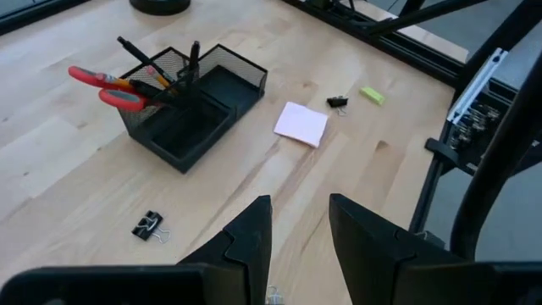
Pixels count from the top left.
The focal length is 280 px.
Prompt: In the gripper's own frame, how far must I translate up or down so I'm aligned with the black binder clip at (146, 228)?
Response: 13.6 centimeters down

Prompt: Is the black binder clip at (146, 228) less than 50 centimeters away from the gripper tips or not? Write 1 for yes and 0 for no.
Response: 1

